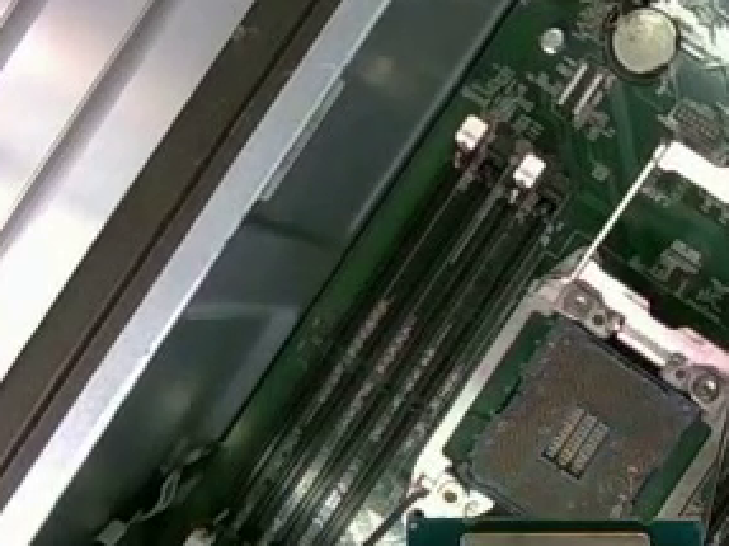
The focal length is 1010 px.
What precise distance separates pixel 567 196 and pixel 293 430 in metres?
0.112

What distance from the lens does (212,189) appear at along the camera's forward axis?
170 millimetres

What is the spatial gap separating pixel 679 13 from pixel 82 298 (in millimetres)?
212

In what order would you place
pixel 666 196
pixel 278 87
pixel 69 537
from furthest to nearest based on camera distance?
pixel 666 196 → pixel 69 537 → pixel 278 87

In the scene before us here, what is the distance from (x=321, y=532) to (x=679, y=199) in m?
0.151

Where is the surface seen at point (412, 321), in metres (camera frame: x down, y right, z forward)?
(0.015, 0.015, 0.312)

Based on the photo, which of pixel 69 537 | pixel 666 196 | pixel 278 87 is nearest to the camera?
pixel 278 87

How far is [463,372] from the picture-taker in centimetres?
30.9

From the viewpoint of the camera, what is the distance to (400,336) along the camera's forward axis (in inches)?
12.30

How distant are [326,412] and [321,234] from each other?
0.215 feet

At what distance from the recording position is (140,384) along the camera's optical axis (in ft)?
0.570

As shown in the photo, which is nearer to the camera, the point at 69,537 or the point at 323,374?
the point at 69,537

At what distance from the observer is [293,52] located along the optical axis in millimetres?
168

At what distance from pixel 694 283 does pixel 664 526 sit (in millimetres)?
157

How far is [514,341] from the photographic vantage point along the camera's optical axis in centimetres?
30.6

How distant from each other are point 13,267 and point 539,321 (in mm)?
181

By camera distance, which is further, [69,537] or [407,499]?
[407,499]

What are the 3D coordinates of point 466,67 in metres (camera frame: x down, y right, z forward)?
(-0.064, 0.032, 0.311)

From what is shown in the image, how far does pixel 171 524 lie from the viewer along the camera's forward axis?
1.059 feet

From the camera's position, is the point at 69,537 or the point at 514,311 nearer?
the point at 69,537

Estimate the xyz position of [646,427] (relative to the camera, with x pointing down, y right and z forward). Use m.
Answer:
(0.047, 0.086, 0.297)

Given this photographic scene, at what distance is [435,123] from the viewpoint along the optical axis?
0.312 meters

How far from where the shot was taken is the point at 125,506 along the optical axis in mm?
287
